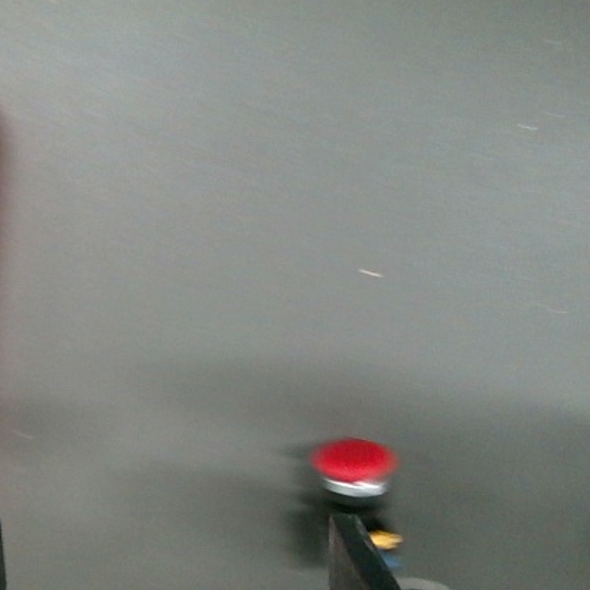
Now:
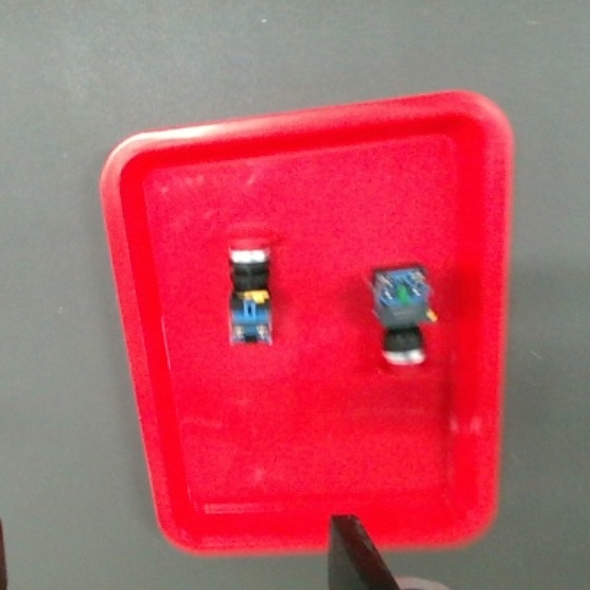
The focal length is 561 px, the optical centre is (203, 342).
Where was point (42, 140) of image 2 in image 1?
out of view
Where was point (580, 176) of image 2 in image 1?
[82, 212]
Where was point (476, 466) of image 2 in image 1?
out of view
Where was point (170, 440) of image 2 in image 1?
out of view
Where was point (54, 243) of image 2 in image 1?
out of view
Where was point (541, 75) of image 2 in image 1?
[44, 65]
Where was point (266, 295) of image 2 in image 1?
out of view
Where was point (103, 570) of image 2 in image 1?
out of view
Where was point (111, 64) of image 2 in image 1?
out of view
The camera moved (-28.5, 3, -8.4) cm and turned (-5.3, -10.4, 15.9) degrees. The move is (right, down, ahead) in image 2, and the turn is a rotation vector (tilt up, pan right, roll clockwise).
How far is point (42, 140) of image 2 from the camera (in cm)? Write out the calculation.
Same point in image 1: out of view, so can't triangulate
Depth ≈ 40.0 cm
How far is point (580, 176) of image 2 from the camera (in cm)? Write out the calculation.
Same point in image 1: (82, 212)
Lens distortion: small
With the camera's turn undone = (82, 212) rotated by (5.3, 10.4, -15.9) degrees = (145, 185)
Parallax in x = 145 - 580 = -435 px
Pixels from centre = 145 - 203 = -58 px
Depth = (focal length · move right - pixels from centre · move ahead) / parallax = (561 · (-28.5) - (-58) · (-8.4)) / (-435) = (-15988.5 - 487.2) / (-435) = -16475.7 / (-435) = 37.9 cm
